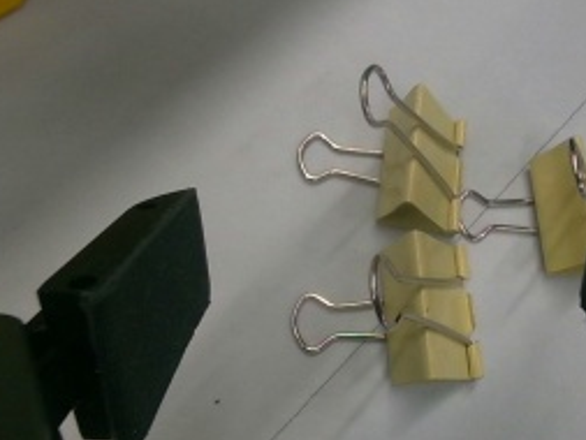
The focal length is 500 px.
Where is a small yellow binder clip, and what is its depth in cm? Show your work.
Location: (420, 302)
Edge pixels: (292, 316), (470, 303)
Size in pixels = √((470 - 292)² + (316 - 303)²) = 178 px
Real size ≈ 5.4 cm
Distance from the camera = focal length · real size / size in pixels = 500 · 5.4 / 178 = 15.2 cm
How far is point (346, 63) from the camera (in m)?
0.181
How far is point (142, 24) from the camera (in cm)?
17.4
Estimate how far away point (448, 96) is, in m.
0.183
